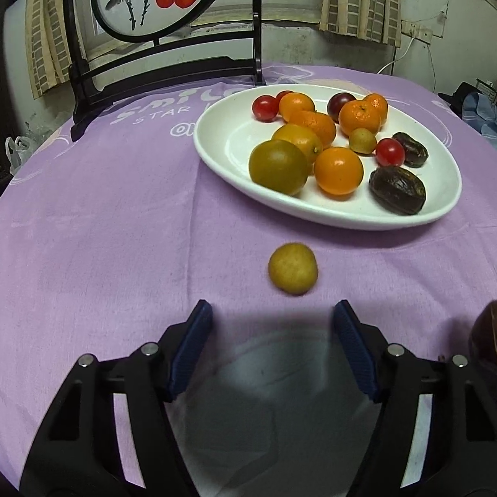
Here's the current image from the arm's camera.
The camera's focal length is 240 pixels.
**The small yellow-green fruit: how wide? In centimetres, please. Return JSON.**
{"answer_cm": 2.6}

**How far off is the white oval plate at pixel (226, 152) from the small yellow-green fruit at pixel (293, 268)? In centimetres, please. Return JSON.**
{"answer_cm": 13.0}

